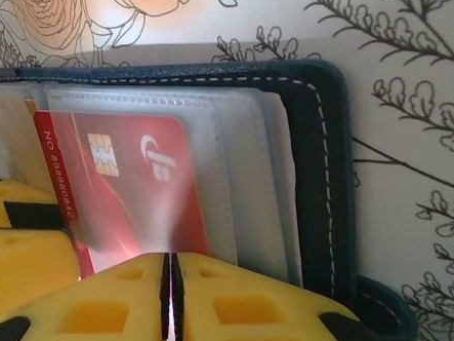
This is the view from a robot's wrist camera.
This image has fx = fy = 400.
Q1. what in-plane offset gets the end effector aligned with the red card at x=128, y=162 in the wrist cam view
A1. 1.1 cm left and 2.2 cm up in the tool frame.

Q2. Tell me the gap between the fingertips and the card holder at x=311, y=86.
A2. Approximately 5.4 cm.

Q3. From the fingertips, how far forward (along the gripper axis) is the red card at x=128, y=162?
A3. 1.2 cm from the fingertips.

